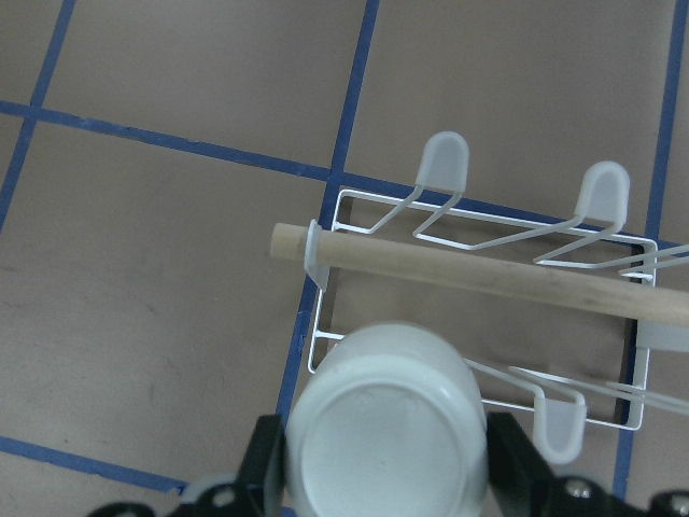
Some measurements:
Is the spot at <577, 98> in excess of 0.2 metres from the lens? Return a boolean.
true
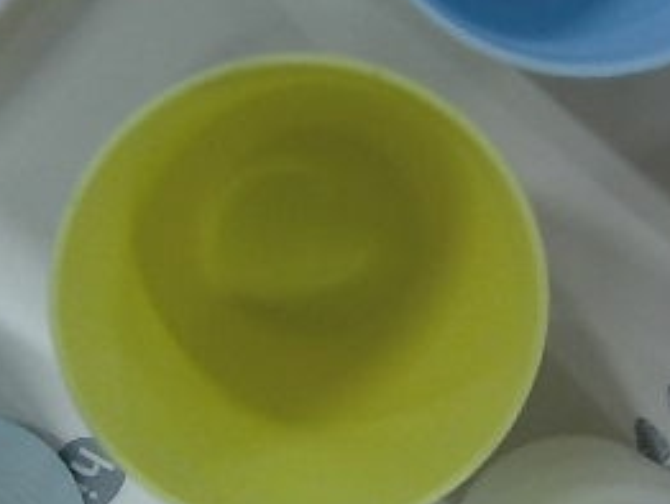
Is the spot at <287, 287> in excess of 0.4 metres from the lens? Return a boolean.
false
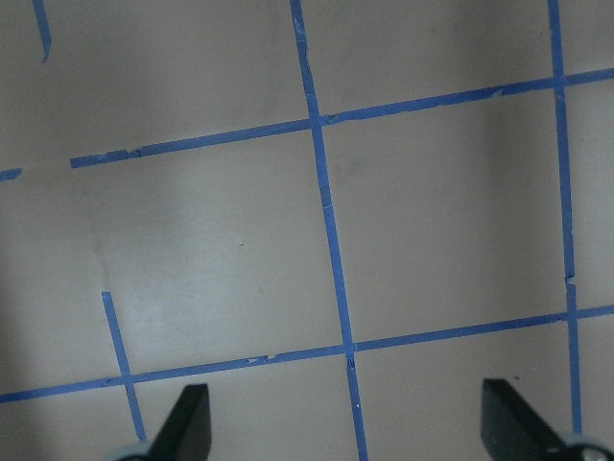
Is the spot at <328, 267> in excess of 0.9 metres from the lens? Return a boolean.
false
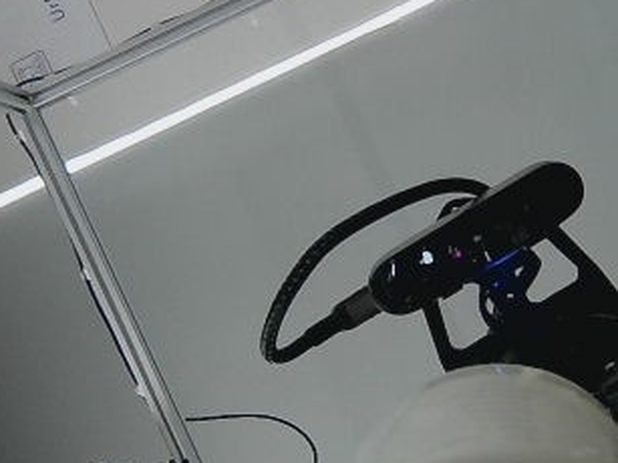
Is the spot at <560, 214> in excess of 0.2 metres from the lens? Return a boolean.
true
